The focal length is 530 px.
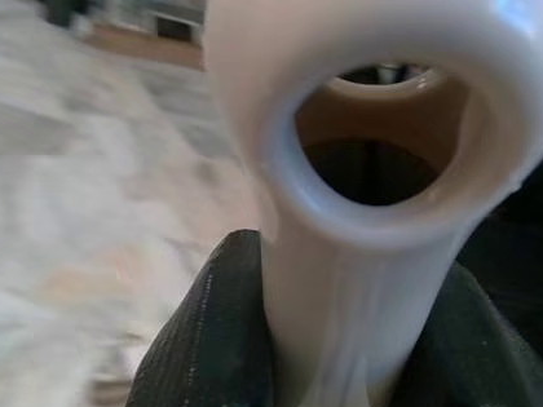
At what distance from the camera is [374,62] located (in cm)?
5.1

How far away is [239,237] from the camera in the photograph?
9.5 centimetres

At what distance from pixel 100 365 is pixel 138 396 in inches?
38.75

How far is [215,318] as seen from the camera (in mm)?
69

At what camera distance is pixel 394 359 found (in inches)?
2.63

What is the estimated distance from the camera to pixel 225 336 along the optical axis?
66mm

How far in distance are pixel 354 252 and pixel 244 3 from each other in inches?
1.07

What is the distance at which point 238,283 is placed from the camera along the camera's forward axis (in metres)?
0.075

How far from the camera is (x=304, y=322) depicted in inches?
2.45

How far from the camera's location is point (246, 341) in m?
0.066

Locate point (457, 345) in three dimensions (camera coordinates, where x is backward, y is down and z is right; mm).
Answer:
(-65, 18, 23)

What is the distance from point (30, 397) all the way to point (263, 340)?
0.958 meters

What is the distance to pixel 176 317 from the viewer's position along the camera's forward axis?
76mm

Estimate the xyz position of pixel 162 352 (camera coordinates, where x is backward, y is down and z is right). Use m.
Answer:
(-0.069, 0.020, -0.014)

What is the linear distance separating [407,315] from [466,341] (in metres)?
0.011

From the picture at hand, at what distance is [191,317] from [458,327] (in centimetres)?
3.5

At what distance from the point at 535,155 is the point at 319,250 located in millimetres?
25

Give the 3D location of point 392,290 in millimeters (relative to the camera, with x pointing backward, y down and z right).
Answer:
(-57, 9, 13)
